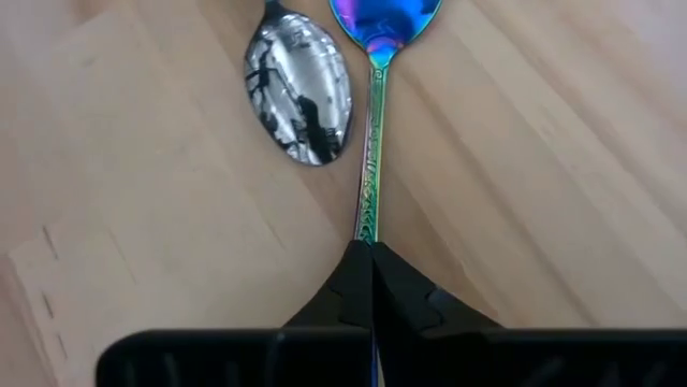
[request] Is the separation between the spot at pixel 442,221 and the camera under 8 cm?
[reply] no
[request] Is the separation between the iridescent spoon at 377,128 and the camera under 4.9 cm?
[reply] no
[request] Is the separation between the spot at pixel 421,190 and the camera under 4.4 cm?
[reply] no
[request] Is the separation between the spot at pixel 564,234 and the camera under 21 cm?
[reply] yes
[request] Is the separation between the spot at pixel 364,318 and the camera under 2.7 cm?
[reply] no
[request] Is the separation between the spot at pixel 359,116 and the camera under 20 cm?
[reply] yes
